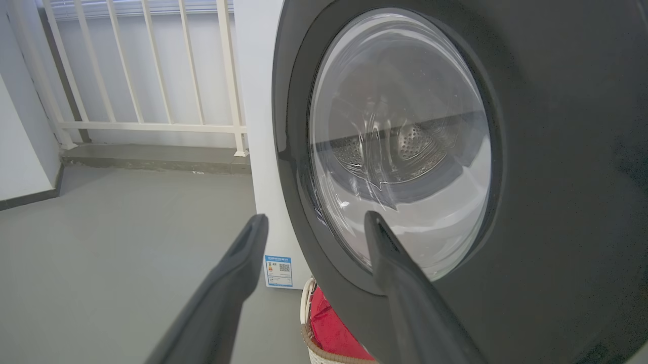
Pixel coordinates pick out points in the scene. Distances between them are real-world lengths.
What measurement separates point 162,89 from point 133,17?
319mm

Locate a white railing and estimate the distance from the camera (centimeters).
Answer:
(155, 127), 129.9 centimeters

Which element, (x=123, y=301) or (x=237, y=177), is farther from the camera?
(x=237, y=177)

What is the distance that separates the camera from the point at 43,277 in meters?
0.68

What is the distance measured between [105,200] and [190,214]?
424mm

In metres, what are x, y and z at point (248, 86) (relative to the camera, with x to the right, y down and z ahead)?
(-0.125, -0.153, 0.431)

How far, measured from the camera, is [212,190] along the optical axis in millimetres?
1142

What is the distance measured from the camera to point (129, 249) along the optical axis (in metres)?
0.80

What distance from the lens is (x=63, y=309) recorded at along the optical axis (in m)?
0.59

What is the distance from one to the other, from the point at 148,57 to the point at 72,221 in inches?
30.41

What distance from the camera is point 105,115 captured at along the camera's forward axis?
4.315 feet

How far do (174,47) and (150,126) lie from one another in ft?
1.41

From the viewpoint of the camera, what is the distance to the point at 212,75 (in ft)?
3.83

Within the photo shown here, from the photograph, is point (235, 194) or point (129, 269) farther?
point (235, 194)

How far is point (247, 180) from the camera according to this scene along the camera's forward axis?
1.22m

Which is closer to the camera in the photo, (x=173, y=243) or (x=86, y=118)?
(x=173, y=243)

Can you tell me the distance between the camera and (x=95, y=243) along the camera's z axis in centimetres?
81.7

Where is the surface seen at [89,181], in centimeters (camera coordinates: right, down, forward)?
(-113.8, 2.6, 120.7)
